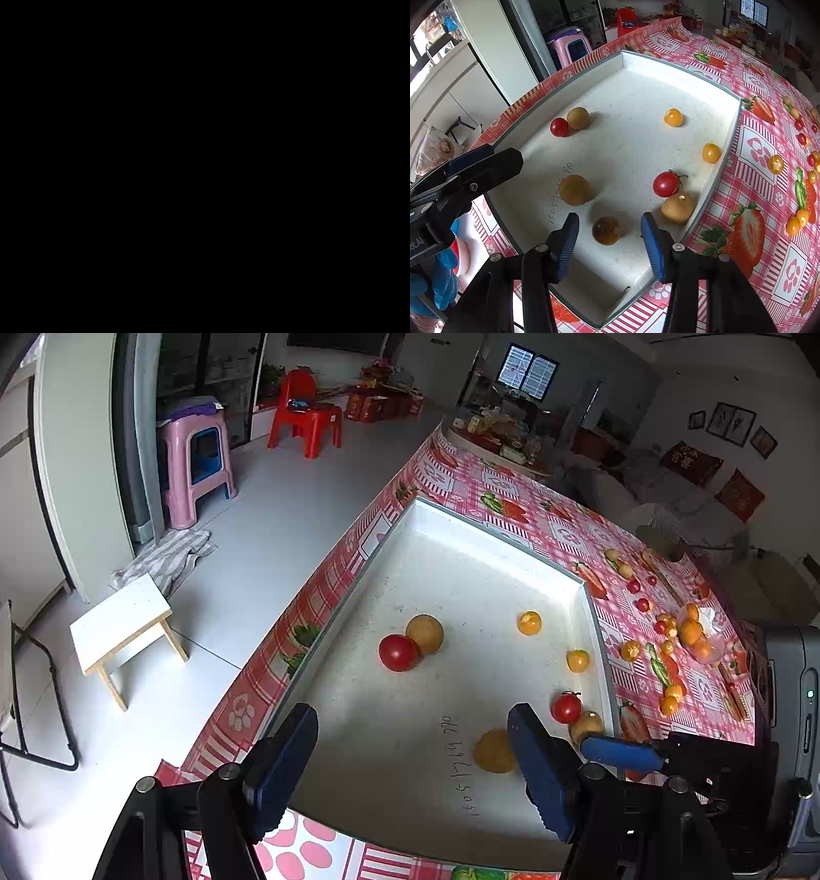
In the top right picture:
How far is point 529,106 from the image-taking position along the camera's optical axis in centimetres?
19.0

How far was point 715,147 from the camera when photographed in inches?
5.53

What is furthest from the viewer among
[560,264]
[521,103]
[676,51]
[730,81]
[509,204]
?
[676,51]

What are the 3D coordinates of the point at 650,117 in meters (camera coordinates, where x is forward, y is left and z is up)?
(0.185, -0.042, 0.058)

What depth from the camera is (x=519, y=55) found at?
769mm

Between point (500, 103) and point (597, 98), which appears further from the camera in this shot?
point (500, 103)

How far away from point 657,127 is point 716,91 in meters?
0.11

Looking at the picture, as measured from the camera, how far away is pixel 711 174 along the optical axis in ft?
0.45

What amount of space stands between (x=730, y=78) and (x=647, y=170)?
0.29 metres

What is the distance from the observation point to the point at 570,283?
10.8 centimetres

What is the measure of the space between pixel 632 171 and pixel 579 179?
5.1cm

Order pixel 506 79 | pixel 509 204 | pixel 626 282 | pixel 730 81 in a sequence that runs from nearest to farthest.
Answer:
pixel 626 282 < pixel 509 204 < pixel 730 81 < pixel 506 79

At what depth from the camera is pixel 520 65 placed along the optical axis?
32.60 inches

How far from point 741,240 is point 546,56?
1.34 m

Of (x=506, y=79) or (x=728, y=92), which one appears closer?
(x=728, y=92)

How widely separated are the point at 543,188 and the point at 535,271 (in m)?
0.11

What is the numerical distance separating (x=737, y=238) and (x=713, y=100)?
0.18 metres

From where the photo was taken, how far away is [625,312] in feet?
0.31

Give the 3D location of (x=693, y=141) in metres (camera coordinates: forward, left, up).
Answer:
(0.164, -0.087, 0.028)

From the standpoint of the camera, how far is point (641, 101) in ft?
0.66

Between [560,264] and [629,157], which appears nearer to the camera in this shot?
[560,264]

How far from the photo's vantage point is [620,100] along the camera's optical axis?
205mm

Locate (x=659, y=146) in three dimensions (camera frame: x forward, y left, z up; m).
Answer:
(0.164, -0.046, 0.021)
